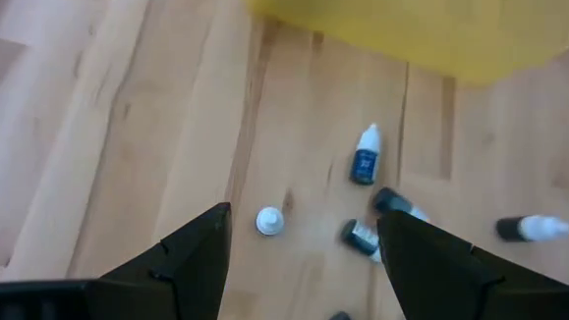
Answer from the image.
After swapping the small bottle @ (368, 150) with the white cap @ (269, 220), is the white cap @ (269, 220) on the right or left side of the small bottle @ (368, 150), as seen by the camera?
right

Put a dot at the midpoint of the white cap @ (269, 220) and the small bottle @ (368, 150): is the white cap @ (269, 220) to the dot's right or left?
left

